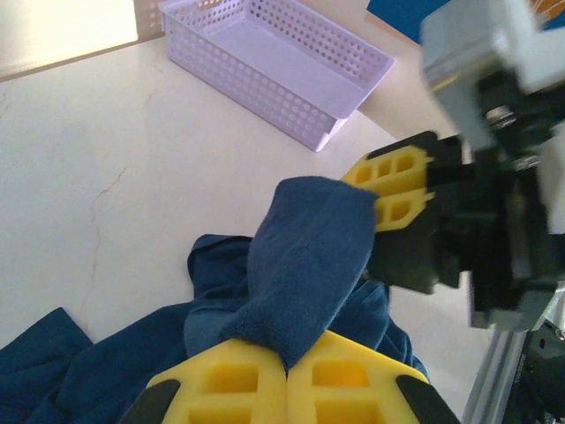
### Tell me the distance from the viewpoint to the lilac basket located at 282,62.
66.5 centimetres

### Now find how far point 395,325 is from the lilac basket located at 282,62.
51.6 centimetres

### point 201,373 vs point 550,349, which is further away
Point 550,349

### Given point 443,286 and point 395,325, return the one farther from the camera.
Point 443,286

### How much farther than point 368,394 is point 378,14 from the camera?
55.0 centimetres

